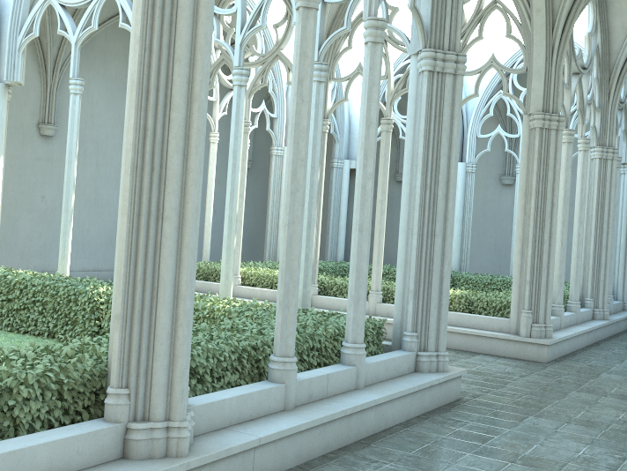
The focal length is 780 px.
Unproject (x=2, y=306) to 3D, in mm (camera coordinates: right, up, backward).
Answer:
(-4691, -1067, -11715)

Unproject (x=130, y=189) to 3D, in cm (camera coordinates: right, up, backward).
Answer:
(-119, 30, -508)

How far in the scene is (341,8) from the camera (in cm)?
1521

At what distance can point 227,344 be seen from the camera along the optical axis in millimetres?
6750

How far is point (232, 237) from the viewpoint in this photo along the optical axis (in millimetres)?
10793

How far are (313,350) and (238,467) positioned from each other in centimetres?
261

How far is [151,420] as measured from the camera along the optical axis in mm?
5169

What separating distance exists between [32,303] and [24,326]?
0.35 m

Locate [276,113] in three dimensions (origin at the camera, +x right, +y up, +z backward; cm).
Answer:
(-102, 333, -2122)

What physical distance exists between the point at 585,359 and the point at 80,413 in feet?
33.3

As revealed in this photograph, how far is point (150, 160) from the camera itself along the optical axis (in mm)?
5115

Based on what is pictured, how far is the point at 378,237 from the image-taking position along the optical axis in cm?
1470

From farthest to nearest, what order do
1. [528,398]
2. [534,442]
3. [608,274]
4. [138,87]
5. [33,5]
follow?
1. [608,274]
2. [33,5]
3. [528,398]
4. [534,442]
5. [138,87]

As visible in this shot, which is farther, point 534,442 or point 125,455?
point 534,442

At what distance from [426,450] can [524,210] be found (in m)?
7.03

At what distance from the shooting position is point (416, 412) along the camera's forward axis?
8365 millimetres

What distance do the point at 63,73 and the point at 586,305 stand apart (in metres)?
13.8

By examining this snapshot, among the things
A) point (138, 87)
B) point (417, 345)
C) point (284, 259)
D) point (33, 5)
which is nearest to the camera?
point (138, 87)

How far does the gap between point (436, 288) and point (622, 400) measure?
3039mm

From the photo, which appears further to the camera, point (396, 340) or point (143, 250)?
point (396, 340)

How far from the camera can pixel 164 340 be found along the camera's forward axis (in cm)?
517

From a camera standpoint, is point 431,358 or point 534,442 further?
point 431,358

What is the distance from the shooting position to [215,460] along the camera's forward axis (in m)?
5.44
